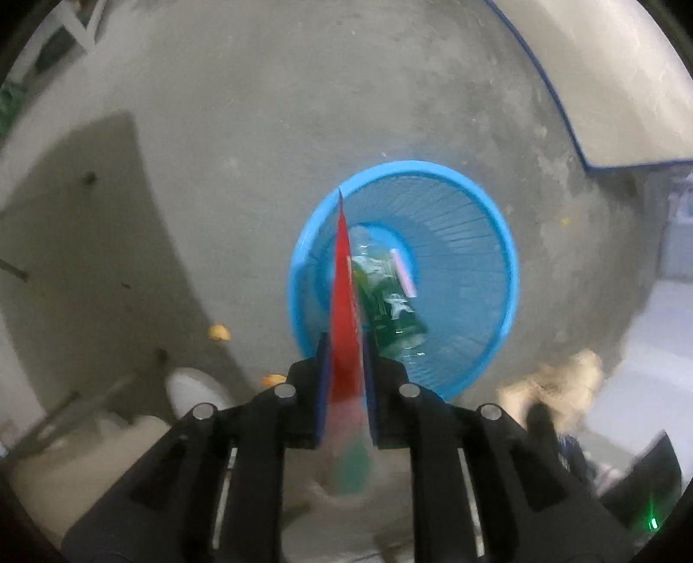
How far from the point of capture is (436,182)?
0.786 ft

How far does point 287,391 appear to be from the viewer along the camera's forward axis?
80 mm

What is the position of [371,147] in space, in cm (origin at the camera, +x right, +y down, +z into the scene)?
(3.9, -21.6, 41.3)

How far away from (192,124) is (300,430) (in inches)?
18.95

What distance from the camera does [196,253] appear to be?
0.37 m

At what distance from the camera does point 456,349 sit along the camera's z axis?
0.31m

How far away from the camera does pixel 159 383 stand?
0.36 metres

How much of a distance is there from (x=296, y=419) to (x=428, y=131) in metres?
0.51

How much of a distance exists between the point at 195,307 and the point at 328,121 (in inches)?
14.72

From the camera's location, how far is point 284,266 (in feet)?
1.31

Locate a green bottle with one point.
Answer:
(390,312)

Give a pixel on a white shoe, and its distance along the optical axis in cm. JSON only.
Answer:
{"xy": [191, 390], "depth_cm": 34.5}

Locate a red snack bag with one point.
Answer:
(344, 303)

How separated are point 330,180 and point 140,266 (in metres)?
0.35

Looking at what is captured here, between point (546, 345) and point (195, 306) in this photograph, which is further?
point (546, 345)

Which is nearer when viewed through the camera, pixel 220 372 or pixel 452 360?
pixel 452 360

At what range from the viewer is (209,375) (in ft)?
1.26

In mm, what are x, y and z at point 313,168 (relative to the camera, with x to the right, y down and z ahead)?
(-55, -169, 396)

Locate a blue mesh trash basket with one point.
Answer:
(477, 243)

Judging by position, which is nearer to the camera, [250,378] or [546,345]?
[250,378]

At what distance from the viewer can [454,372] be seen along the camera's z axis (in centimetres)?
28.9
